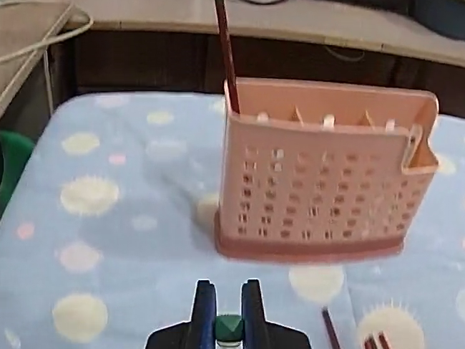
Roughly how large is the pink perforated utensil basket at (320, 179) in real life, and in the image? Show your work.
True span: about 15.9 cm
Opposite edges: (321, 261), (334, 83)
Span in the image = sqrt((334 - 321)^2 + (261 - 83)^2) = 178 px
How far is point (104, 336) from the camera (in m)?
0.32
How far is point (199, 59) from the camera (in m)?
0.89
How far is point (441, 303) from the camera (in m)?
0.36
